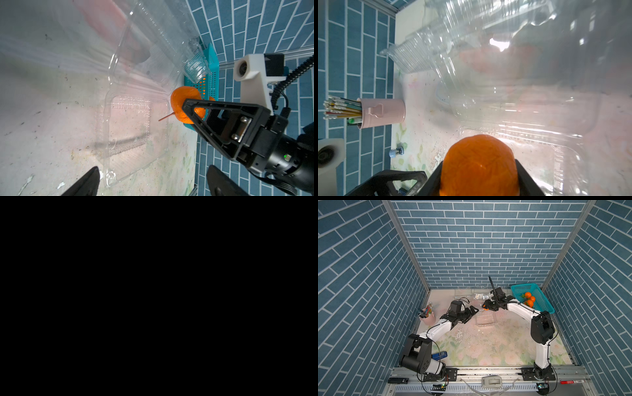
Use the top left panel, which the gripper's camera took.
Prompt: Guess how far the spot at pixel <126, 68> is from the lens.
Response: The camera is 23.8 cm from the spot at pixel <126, 68>.

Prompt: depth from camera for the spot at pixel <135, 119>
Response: Roughly 26.2 cm.

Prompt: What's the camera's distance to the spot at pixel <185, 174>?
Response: The camera is 54.3 cm from the spot at pixel <185, 174>.

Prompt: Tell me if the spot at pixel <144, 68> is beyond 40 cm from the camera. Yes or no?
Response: No.

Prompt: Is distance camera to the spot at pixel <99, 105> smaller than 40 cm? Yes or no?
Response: Yes.

